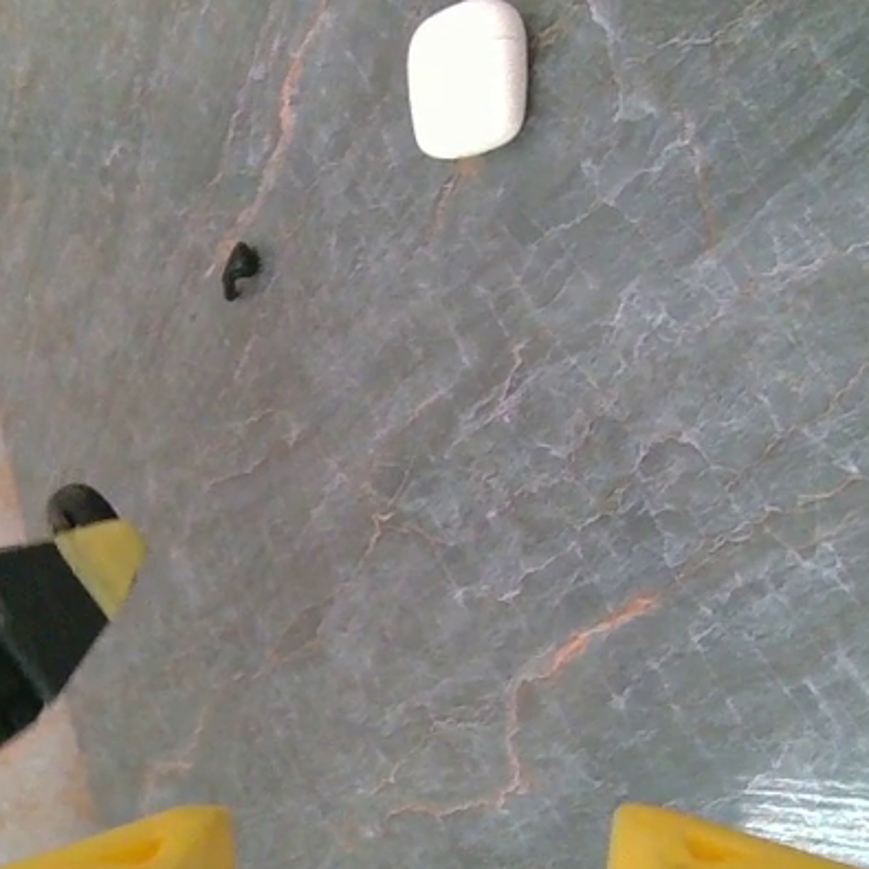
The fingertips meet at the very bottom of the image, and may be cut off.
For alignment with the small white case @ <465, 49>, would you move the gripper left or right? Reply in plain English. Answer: Relative to my fingers, the small white case @ <465, 49> is on my right.
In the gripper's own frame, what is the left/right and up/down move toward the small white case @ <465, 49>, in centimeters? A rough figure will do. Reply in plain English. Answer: To line the gripper up with the small white case @ <465, 49> in its own frame, it should move 1cm right and 9cm up.
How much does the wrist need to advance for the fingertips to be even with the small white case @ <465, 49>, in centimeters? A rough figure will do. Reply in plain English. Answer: Projected onto the approach axis, the distance from the fingertips to the small white case @ <465, 49> comes to 24cm.
